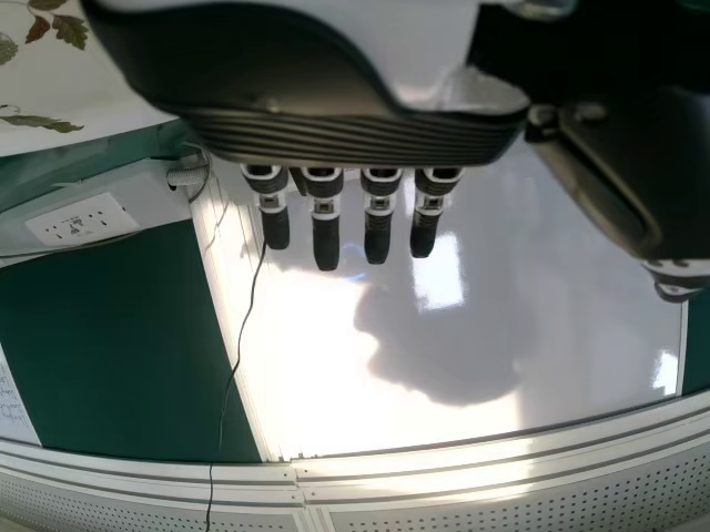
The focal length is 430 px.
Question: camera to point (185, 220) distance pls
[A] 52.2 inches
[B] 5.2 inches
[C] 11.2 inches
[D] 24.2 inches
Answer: D

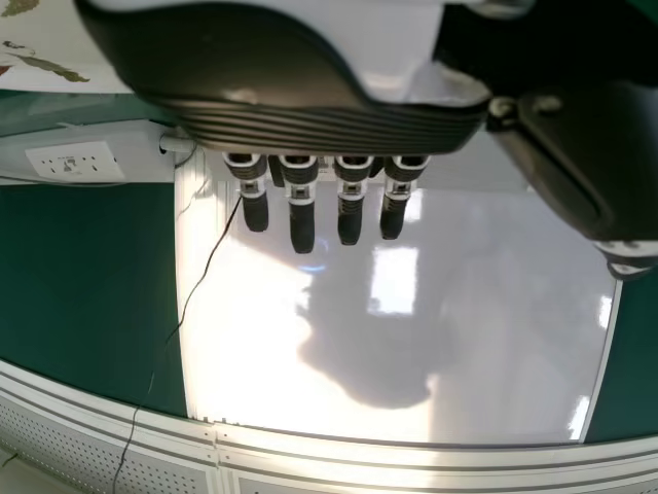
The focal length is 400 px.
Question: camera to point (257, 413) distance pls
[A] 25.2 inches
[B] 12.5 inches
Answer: A

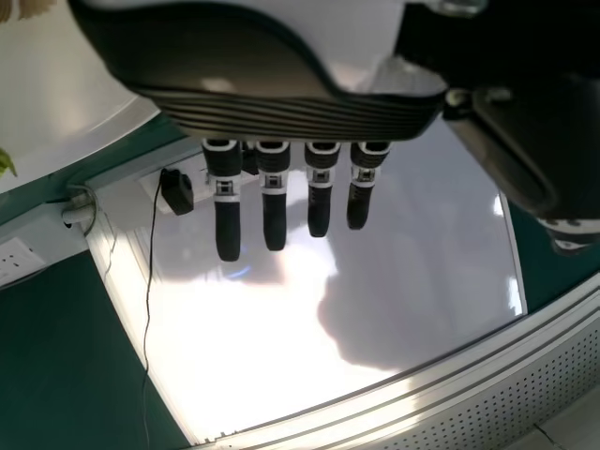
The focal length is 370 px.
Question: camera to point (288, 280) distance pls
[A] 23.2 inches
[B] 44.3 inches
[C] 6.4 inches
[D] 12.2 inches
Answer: A

